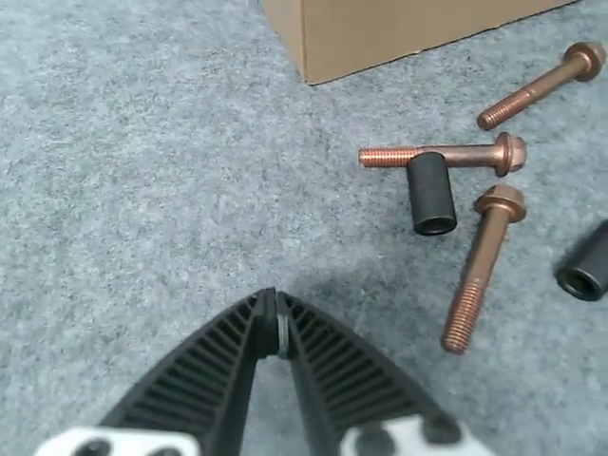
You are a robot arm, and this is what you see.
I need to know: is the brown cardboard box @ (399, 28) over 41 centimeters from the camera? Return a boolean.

False

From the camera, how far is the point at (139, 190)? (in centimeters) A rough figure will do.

19

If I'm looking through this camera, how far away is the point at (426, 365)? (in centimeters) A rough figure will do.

15

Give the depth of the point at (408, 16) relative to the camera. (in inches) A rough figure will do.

7

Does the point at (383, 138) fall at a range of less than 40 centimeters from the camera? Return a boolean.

True

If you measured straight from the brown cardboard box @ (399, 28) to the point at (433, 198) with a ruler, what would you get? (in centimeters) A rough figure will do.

8

